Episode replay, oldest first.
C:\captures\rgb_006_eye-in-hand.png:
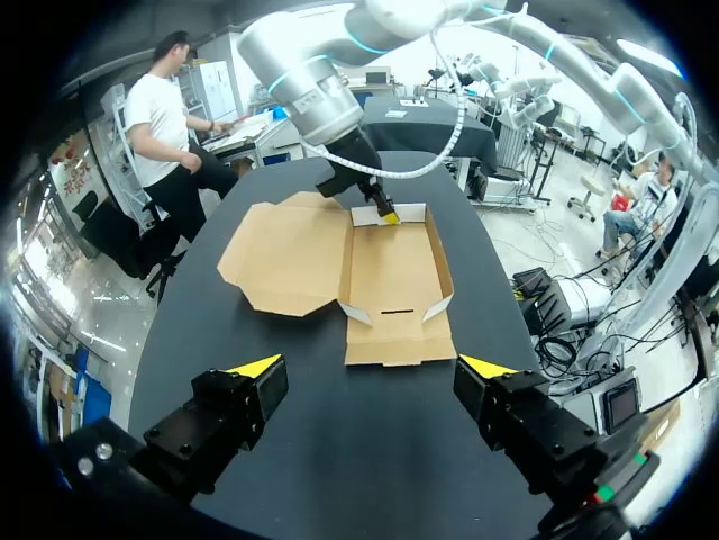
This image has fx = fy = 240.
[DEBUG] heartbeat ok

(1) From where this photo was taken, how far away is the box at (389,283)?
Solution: 36.8 cm
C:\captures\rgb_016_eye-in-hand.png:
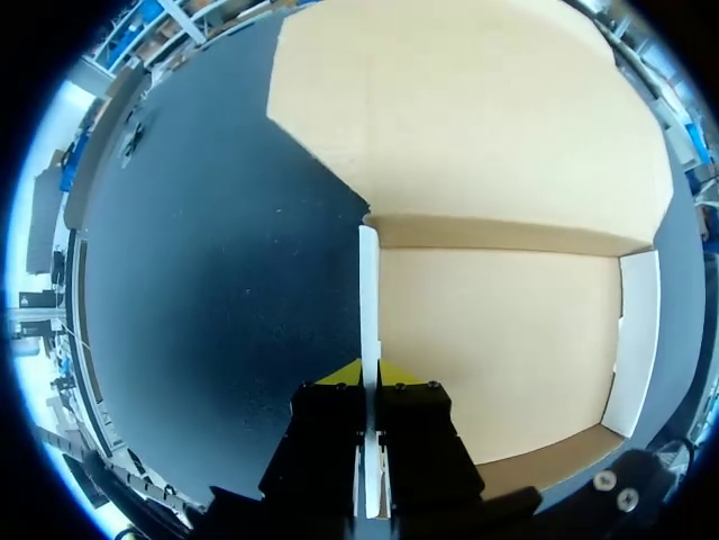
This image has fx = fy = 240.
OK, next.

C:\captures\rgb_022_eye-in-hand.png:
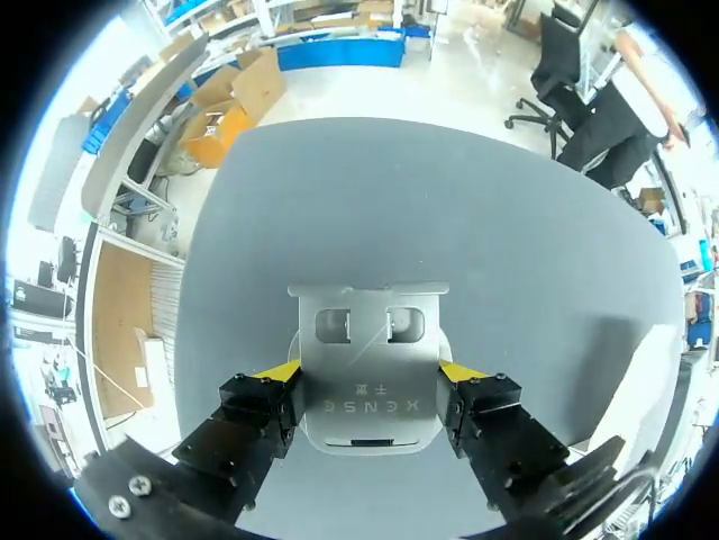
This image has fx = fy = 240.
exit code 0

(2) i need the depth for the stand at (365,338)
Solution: 9.9 cm
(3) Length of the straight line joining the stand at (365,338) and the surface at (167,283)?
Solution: 113.2 cm
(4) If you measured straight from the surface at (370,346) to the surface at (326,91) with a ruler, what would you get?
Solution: 178.0 cm
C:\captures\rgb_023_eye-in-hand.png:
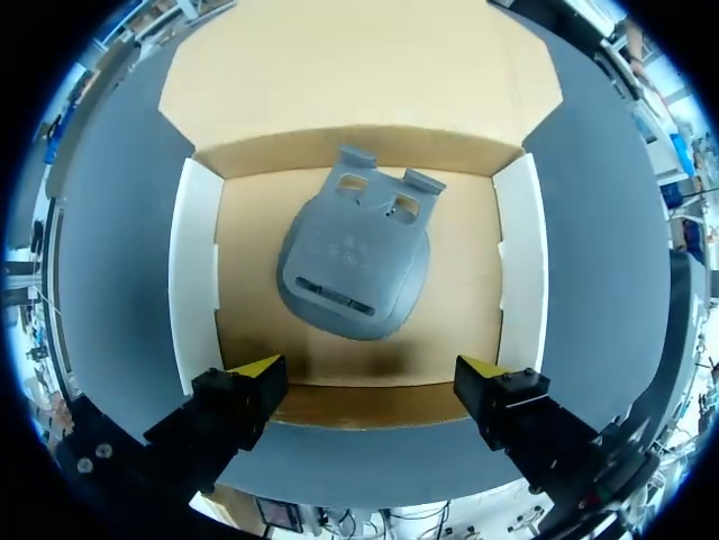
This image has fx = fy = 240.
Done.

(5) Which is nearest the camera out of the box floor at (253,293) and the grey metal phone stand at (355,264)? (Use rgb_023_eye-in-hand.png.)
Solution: the grey metal phone stand
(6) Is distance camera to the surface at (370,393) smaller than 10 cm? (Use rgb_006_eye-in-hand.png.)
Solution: no
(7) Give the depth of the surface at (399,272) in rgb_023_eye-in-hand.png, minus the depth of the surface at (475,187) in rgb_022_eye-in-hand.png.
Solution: -12.8 cm
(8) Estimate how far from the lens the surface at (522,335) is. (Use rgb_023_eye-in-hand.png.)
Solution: 12.0 cm
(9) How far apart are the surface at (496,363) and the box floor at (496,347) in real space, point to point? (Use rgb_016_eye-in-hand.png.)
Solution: 0.9 cm
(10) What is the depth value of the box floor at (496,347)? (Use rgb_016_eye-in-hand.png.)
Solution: 11.0 cm
